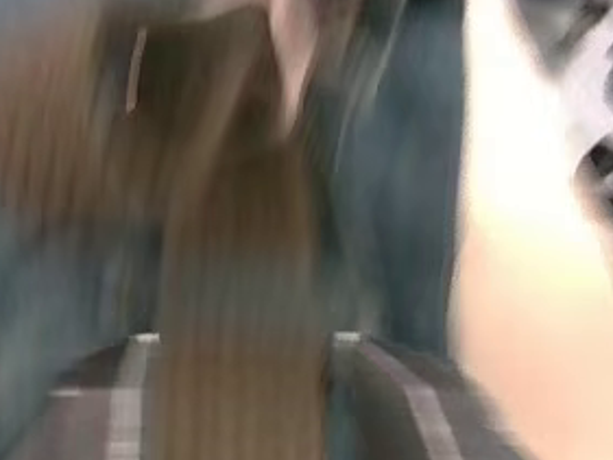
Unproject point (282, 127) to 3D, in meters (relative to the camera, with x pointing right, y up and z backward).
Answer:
(-0.004, 0.016, -0.142)

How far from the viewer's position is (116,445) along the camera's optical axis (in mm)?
70

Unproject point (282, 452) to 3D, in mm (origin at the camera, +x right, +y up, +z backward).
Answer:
(-3, -29, -111)

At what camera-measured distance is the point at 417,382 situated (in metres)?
0.09

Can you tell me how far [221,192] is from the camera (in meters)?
0.14

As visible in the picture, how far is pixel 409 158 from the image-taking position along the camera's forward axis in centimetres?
27.3

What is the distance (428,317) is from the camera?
22.8cm

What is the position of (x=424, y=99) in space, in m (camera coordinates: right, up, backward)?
(0.038, 0.043, -0.298)

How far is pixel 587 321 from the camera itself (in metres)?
0.25

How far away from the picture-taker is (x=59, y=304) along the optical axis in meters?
0.15

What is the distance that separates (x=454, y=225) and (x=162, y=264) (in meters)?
0.15

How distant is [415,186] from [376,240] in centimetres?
3.1

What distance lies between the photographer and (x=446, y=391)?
0.278ft

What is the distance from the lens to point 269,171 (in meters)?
0.14
